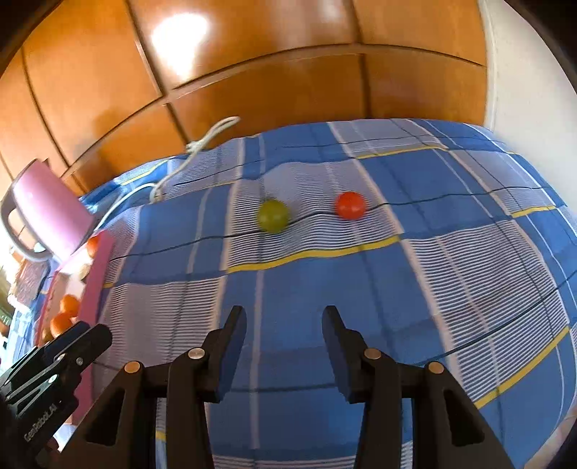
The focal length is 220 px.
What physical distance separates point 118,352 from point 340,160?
0.355 m

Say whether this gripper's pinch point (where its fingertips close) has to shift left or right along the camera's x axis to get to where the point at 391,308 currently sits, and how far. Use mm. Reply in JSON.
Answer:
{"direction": "right", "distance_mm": 76}

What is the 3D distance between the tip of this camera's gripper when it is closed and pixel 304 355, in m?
0.037

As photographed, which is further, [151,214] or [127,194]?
[127,194]

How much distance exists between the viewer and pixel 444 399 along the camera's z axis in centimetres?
4.6

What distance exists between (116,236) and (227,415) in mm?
342

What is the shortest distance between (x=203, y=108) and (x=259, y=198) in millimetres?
271

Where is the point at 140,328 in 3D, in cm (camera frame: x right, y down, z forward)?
(-14.5, 7.7, 17.9)

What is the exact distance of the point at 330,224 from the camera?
8.28 inches

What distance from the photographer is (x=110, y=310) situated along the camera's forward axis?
20.1 centimetres

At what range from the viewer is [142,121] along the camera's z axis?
0.344 metres

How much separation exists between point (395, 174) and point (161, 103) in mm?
452

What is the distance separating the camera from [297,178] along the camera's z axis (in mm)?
266

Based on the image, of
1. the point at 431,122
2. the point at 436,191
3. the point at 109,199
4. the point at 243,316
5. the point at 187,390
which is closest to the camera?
the point at 187,390

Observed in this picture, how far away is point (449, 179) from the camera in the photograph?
0.697 feet

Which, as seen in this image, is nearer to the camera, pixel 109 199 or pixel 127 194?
pixel 127 194

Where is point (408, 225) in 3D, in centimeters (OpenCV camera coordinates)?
(11.9, -2.5, 18.7)

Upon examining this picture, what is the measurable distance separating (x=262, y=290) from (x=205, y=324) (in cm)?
5.8

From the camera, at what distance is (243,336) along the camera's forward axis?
0.105 meters

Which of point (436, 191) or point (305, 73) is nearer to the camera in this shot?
point (436, 191)

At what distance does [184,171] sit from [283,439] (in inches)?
16.80

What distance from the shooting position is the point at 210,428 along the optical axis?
0.110 metres

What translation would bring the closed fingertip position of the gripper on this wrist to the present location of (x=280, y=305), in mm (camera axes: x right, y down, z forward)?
(-4, 5, 40)

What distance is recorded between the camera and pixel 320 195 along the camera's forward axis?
24.1 cm

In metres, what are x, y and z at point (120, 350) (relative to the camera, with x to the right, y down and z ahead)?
(-0.166, 0.100, 0.164)

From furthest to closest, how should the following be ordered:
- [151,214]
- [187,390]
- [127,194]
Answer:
[127,194] > [151,214] > [187,390]

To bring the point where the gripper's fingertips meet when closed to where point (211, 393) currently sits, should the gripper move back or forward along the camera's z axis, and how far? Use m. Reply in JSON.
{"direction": "back", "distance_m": 0.069}
